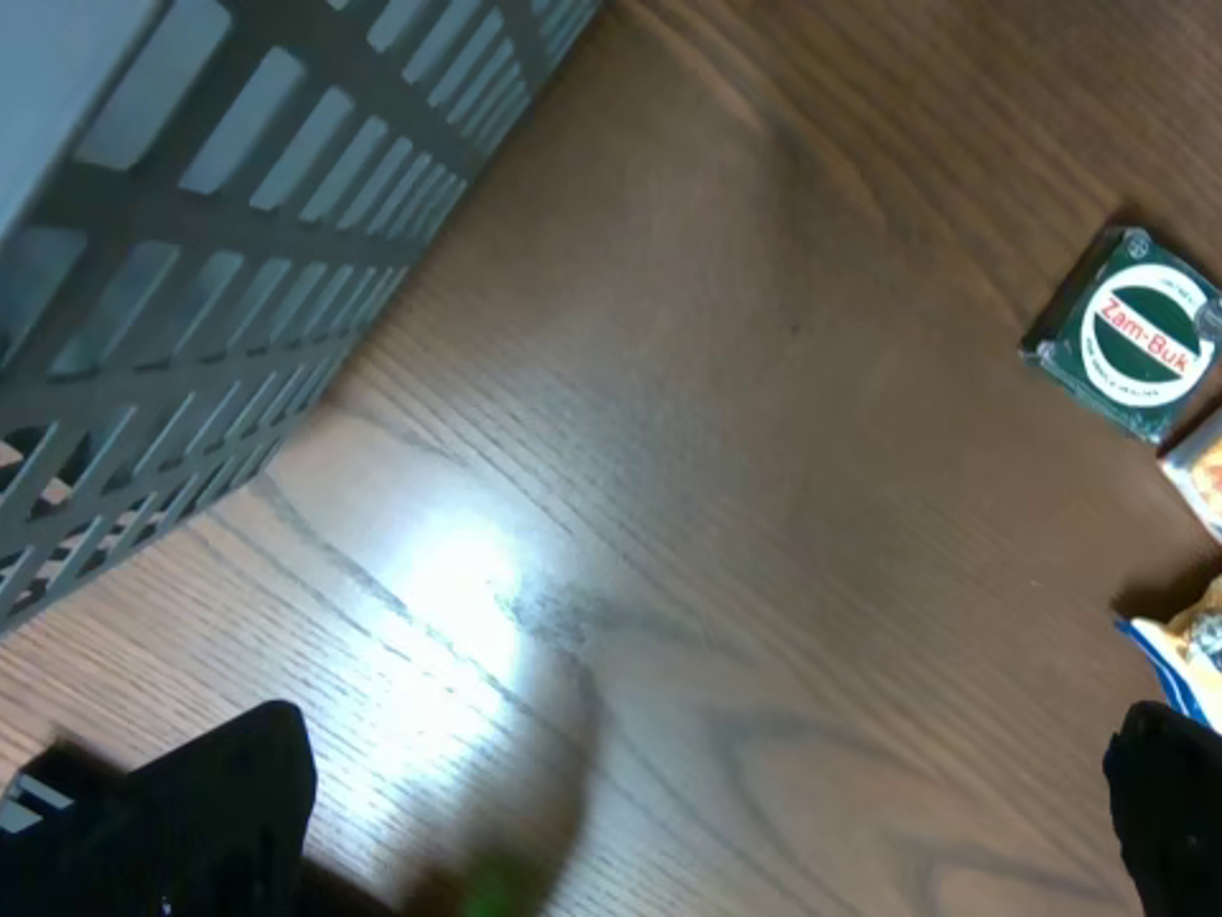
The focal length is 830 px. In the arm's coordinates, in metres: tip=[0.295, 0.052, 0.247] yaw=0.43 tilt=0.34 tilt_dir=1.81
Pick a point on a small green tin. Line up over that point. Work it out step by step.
Small green tin: at (1131, 334)
Where the gripper would land: (659, 465)
Offset right in the picture ≈ 0.185 m
Offset up in the picture ≈ 0.057 m
Picture right, in the arm's axes = (cos(yaw), sin(yaw)) = (cos(0.43), sin(0.43)) = (0.909, 0.417)
Picture up, in the arm's axes = (-sin(yaw), cos(yaw)) = (-0.417, 0.909)
Move = offset right × picture right + offset up × picture up = 0.185 × (0.909, 0.417) + 0.057 × (-0.417, 0.909) = (0.144, 0.129) m
Target = tip + move = (0.295, 0.052) + (0.144, 0.129) = (0.439, 0.181) m
Distance to move = √(0.144² + 0.129²) = 0.193 m
Lined up to begin with (within 0.02 m)? 0.193 ≥ 0.02, so no
